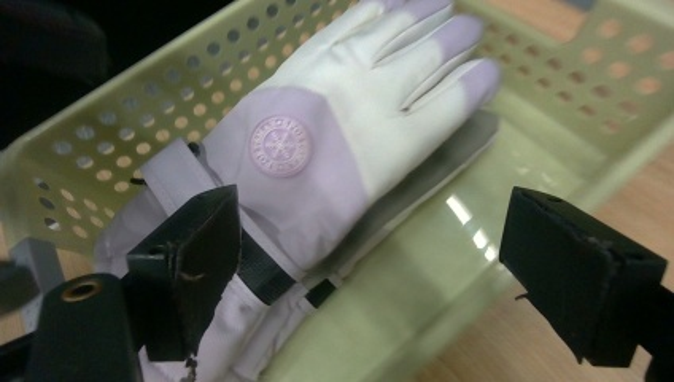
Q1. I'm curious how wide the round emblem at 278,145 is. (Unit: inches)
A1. 1in

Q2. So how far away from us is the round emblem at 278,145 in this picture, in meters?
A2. 0.16m

